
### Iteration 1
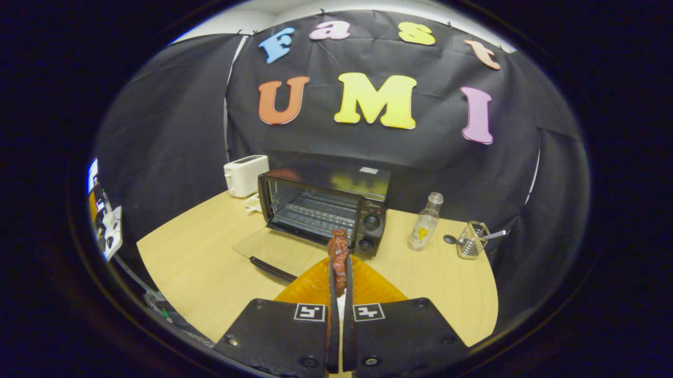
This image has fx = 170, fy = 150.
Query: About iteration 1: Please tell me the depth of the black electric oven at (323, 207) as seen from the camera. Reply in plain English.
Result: The camera is 571mm from the black electric oven at (323, 207).
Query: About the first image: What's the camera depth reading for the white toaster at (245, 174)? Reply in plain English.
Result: I'd say 649mm.

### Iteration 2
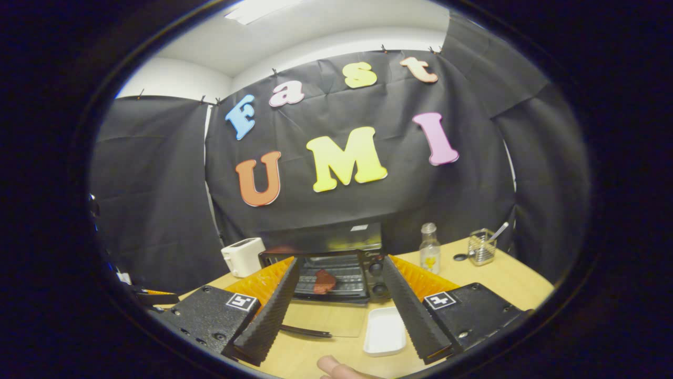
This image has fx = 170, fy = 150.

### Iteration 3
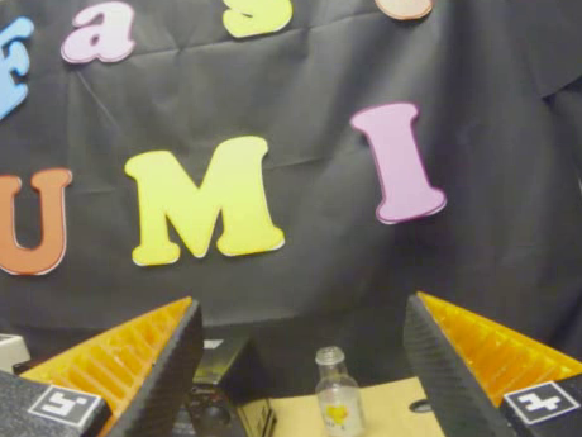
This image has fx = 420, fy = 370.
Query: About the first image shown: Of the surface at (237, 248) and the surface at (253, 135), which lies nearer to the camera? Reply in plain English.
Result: I'd say the surface at (237, 248).
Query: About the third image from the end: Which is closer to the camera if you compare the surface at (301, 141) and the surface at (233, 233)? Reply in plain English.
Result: The surface at (233, 233) is closest.
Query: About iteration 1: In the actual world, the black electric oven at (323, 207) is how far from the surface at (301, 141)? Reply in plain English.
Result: About 421mm, straight-line.
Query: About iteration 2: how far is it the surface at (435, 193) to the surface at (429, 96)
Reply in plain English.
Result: Around 563mm.
